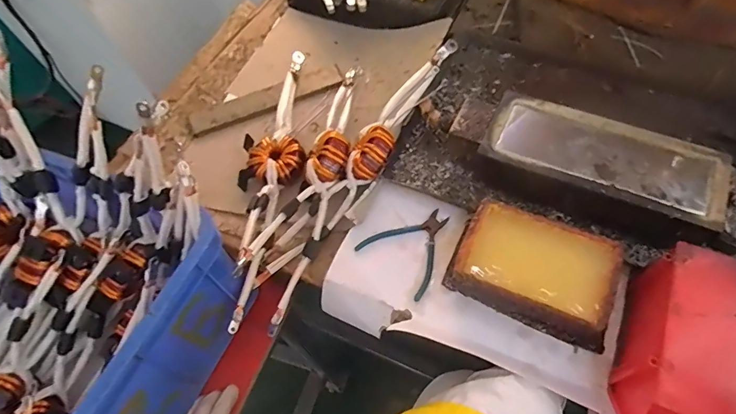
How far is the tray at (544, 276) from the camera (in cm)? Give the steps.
Edge pixels: (457, 243), (614, 300)
Actual size ≈ 23.0 cm
Apparent size = √((614 − 457)² + (300 − 243)²) = 167 px
Focal length ≈ 420 px
Distance = focal length × actual size / apparent size = 420 × 23.0 / 167 = 57.8 cm
